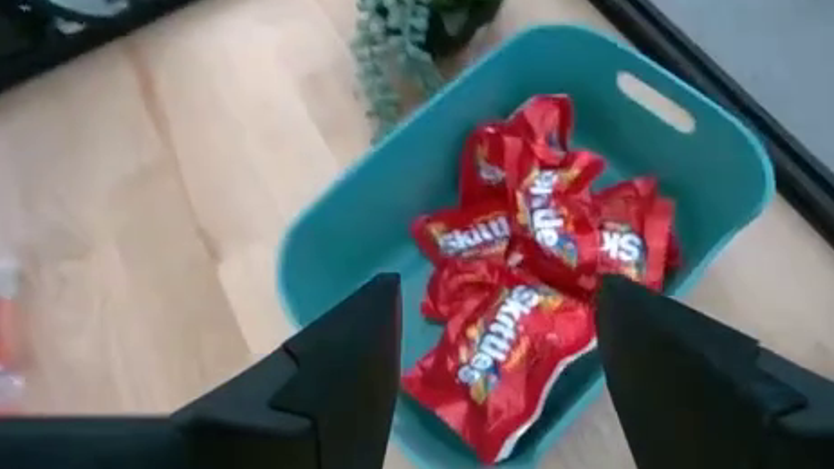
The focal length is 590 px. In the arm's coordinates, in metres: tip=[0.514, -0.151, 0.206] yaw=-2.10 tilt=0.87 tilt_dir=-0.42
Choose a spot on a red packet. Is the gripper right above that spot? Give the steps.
Red packet: at (482, 379)
Where the gripper would land: (517, 418)
Error right in the image ≈ -0.015 m
Error up in the image ≈ 0.018 m
Image right, in the arm's axes = (cos(yaw), sin(yaw)) = (cos(-2.10), sin(-2.10)) = (-0.505, -0.863)
Image up, in the arm's axes = (-sin(yaw), cos(yaw)) = (0.863, -0.505)
Move = error right × image right + error up × image up = -0.015 × (-0.505, -0.863) + 0.018 × (0.863, -0.505) = (0.023, 0.004) m
Target = tip + move = (0.514, -0.151) + (0.023, 0.004) = (0.537, -0.147) m
Length of the move = √(0.023² + 0.004²) = 0.023 m
Lined up (within 0.02 m)? 0.023 ≥ 0.02, so no
